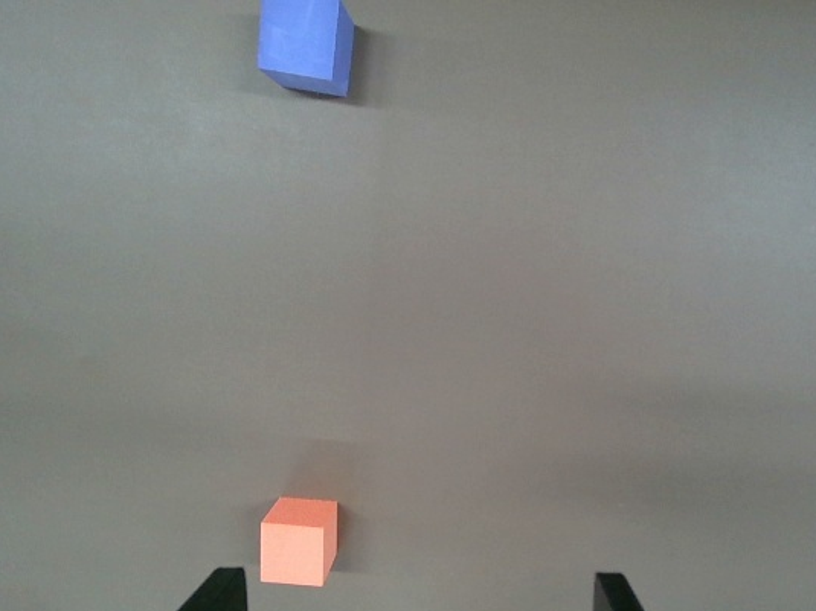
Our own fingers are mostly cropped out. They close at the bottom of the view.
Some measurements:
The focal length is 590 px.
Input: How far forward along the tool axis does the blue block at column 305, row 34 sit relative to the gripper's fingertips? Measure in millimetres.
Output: Estimated 329 millimetres.
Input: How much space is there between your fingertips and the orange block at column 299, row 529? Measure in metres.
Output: Close to 0.429 metres.
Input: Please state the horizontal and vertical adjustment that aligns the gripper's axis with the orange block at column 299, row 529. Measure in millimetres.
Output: It's 141 millimetres to the left and 138 millimetres down in the gripper's frame.
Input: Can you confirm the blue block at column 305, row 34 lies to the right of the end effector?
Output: No.
